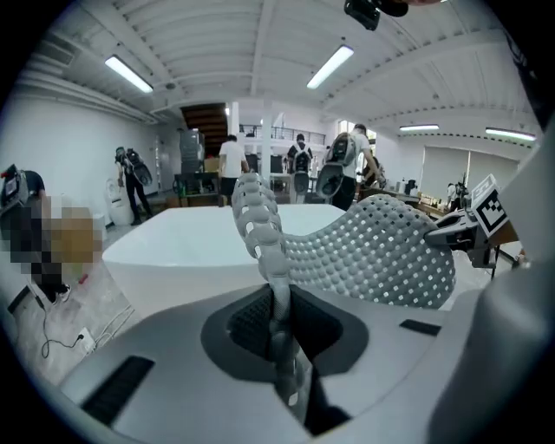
> The point at column 229, row 116 or the point at column 179, row 125, farther from camera?
a) the point at column 229, row 116
b) the point at column 179, row 125
b)
> What's the camera depth reading for the point at column 166, row 199?
a) 9.31 meters
b) 4.95 meters
c) 1.40 meters
d) 2.63 meters
d)
> Which of the point at column 226, row 162 and the point at column 365, row 113 is at the front, depth-wise?
a) the point at column 365, row 113
b) the point at column 226, row 162
b)
> Need depth of the point at column 381, row 161 from the camera.
a) 2.08 meters
b) 4.34 meters
b)
> Camera-to-point at column 168, row 295 range?
a) 0.68 meters
b) 0.39 meters
b)
> From the point at column 365, row 113, how far is the point at column 229, row 116?
a) 3.62 meters
b) 2.43 meters
c) 1.63 meters
a)
